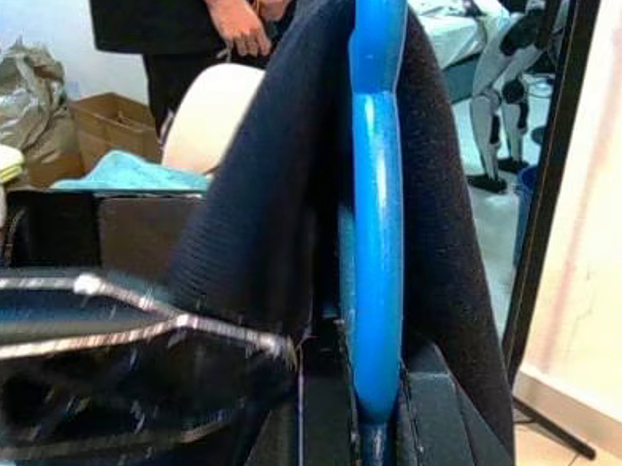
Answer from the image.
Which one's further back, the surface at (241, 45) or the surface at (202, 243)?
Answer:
the surface at (241, 45)
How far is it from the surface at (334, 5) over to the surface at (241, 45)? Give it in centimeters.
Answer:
about 106.5 cm
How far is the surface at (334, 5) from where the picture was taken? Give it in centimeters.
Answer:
about 9.1 cm
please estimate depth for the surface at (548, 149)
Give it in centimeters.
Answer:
about 104.5 cm
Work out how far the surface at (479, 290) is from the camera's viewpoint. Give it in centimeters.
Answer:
about 11.3 cm
